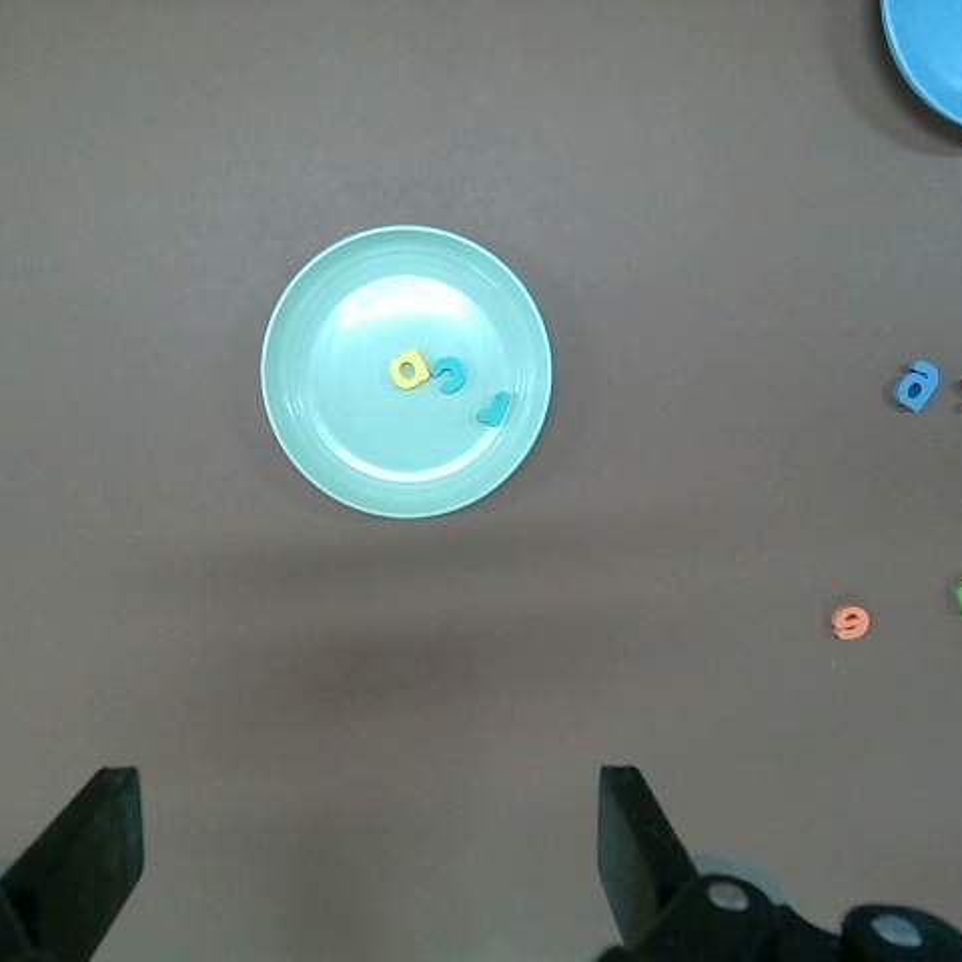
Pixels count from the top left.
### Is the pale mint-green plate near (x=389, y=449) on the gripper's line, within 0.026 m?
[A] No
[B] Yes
[A]

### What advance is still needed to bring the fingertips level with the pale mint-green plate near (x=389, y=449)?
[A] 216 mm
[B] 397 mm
[B]

